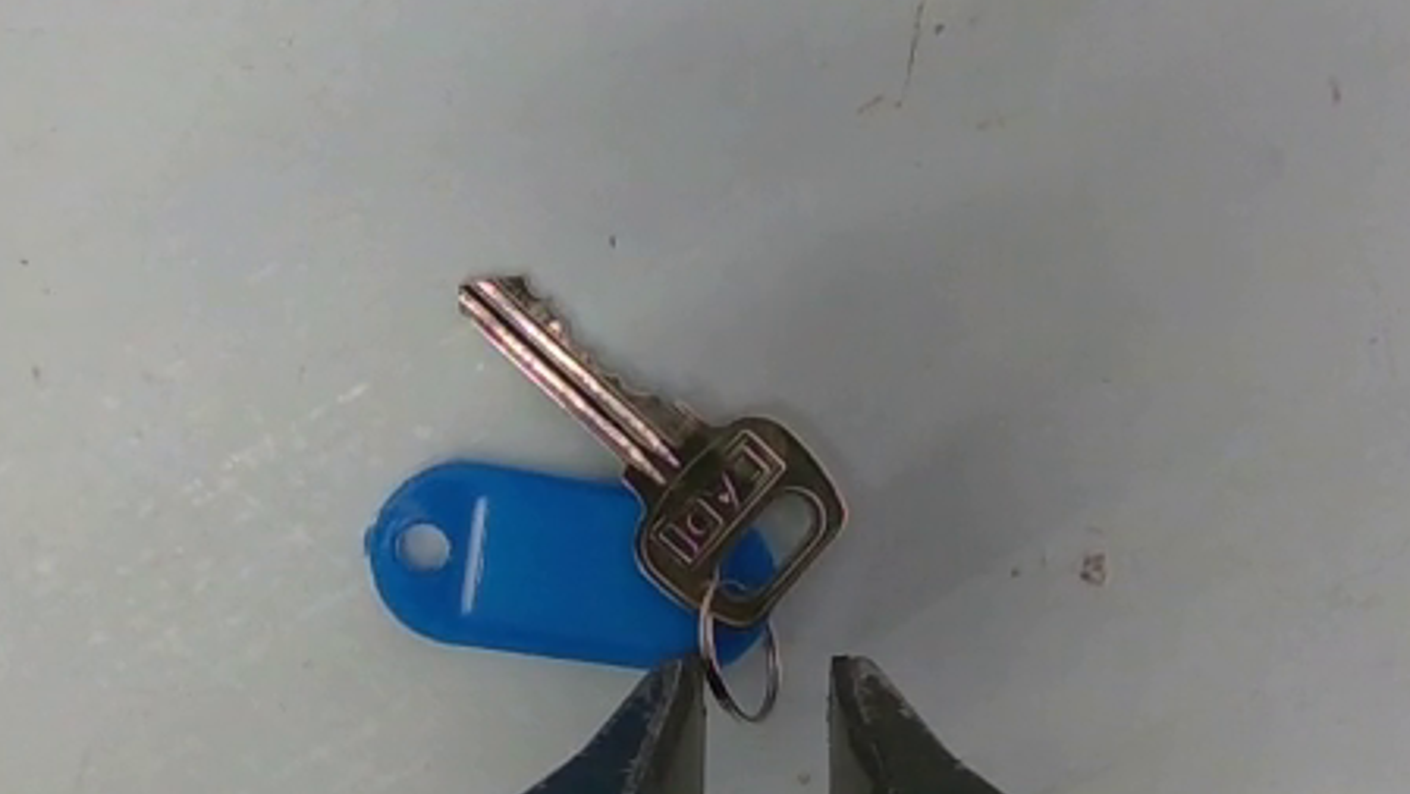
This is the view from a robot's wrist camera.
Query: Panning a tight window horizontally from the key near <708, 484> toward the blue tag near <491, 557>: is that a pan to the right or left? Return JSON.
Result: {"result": "left"}
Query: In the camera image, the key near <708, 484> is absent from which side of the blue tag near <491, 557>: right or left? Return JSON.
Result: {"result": "left"}
